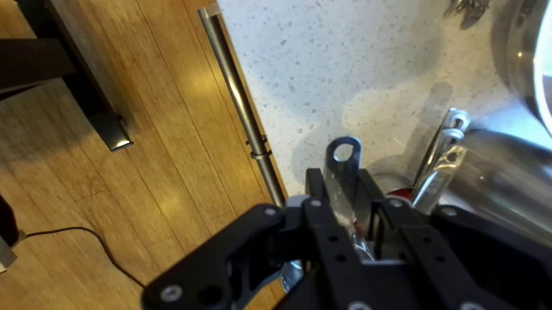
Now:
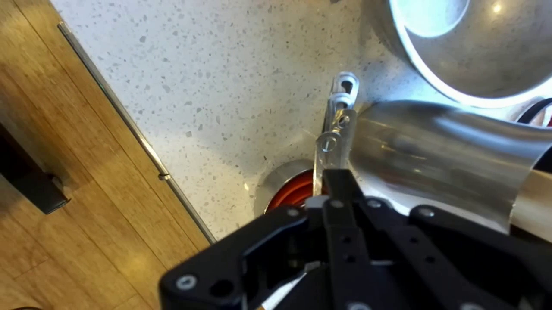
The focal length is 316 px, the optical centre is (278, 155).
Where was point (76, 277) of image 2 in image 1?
[126, 210]
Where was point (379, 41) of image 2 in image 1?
[495, 73]
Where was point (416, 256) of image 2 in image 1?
on the gripper
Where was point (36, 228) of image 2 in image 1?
[99, 161]
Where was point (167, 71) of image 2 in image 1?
[297, 73]
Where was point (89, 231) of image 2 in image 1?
[142, 173]
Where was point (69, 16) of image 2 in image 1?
[228, 14]
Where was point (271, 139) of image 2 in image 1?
[369, 147]
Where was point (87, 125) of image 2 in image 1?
[157, 76]
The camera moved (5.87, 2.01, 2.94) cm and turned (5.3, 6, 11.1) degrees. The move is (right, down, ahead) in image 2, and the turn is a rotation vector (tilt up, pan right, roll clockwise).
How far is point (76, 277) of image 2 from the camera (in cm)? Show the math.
In image 1: (126, 210)
Lens distortion: small
Without the rotation = (126, 210) rotated by (-5.3, -6, -11.1) degrees = (96, 279)
Parallax in x = 96 − 76 = 20 px
Pixels from centre = 96 − 278 = -182 px
Depth = (focal length × move right − pixels from centre × move ahead) ÷ parallax = (316 × 5.87 − (-182) × 2.94) ÷ 20 = (1854.92 − (-535.08)) ÷ 20 = 2390 ÷ 20 = 119.5 cm
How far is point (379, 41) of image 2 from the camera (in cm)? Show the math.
In image 1: (495, 73)
Lens distortion: small
Without the rotation = (495, 73) rotated by (-5.3, -6, -11.1) degrees = (430, 74)
Parallax in x = 430 − 379 = 51 px
Pixels from centre = 430 − 278 = 152 px
Depth = (focal length × move right − pixels from centre × move ahead) ÷ parallax = (316 × 5.87 − 152 × 2.94) ÷ 51 = (1854.92 − 446.88) ÷ 51 = 1408.04 ÷ 51 = 27.6 cm
